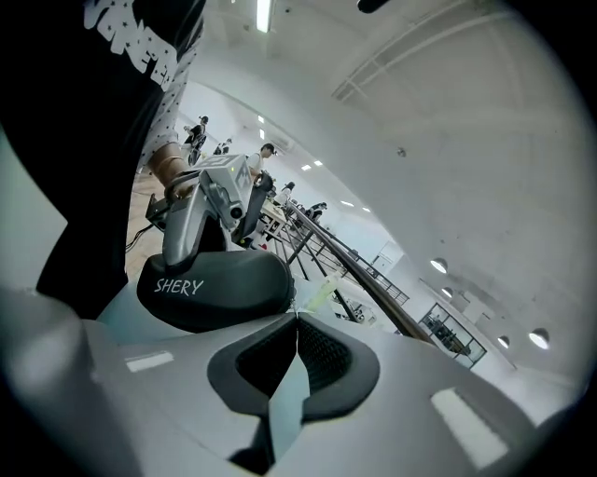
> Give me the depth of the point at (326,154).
Roughly 2.98 m from the viewpoint.
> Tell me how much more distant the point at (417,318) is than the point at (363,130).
Approximately 2.48 m.
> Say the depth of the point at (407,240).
The depth is 4.03 m.
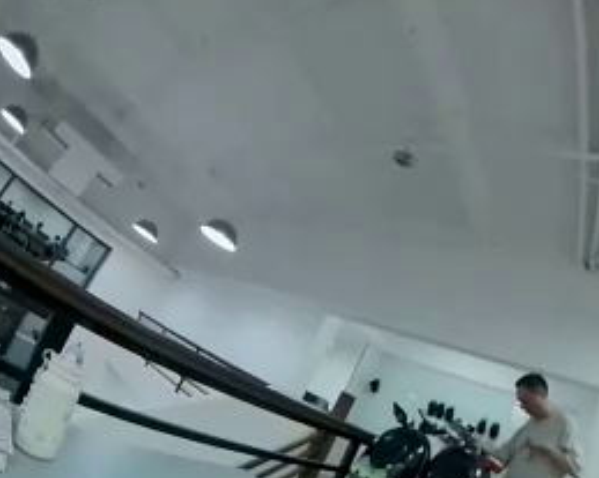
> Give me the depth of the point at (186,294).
Roughly 6.80 m from the viewpoint.
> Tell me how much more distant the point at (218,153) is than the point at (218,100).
Approximately 0.87 m.
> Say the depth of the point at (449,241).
The depth is 4.05 m.
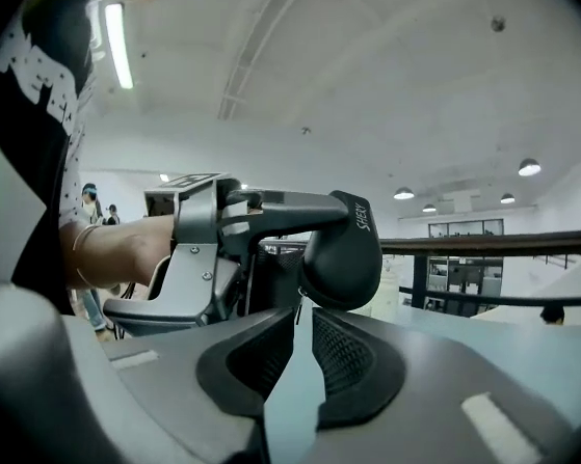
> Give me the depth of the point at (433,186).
Roughly 4.01 m from the viewpoint.
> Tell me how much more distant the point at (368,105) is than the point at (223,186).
Approximately 2.13 m.
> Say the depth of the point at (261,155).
The depth is 3.33 m.
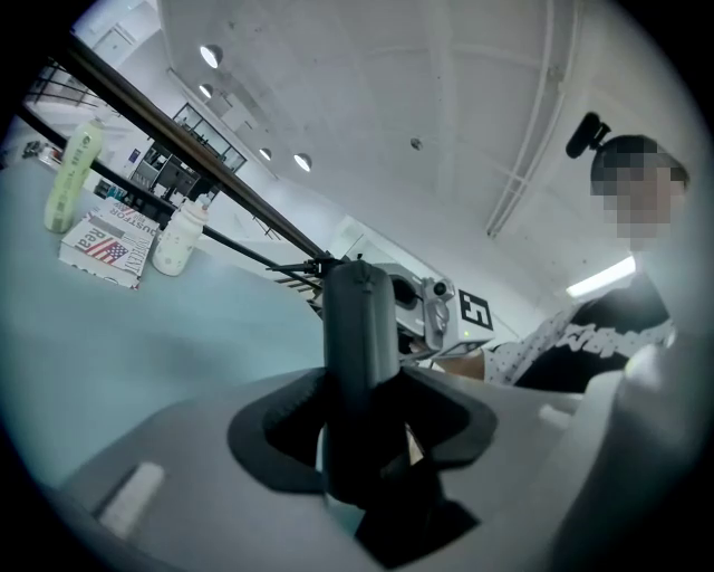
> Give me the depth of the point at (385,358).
Roughly 0.10 m from the viewpoint.
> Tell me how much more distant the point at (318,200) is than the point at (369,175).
Approximately 0.86 m.
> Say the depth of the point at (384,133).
The depth is 2.50 m.
